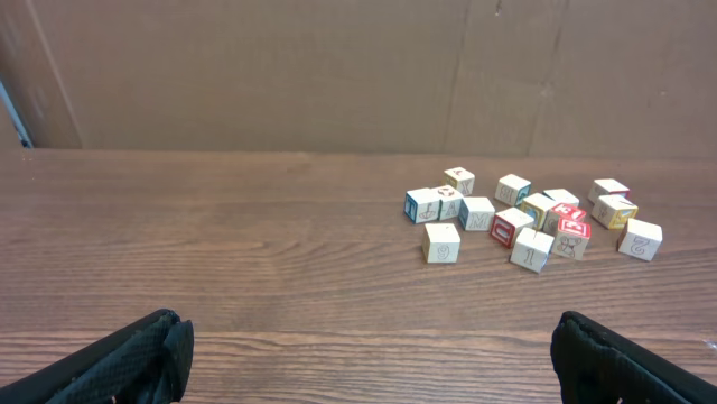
Tapping the animal cube located at (641,237) on its right side as the camera sees it: will that move the animal cube located at (641,237) away from the lettered cube located at (511,220)?
1) yes 2) no
2) no
If this photo were mirrored horizontally, would the A-lettered cube located at (533,242) appear to the left or right of the animal cube located at (641,237)?
1) right 2) left
1) right
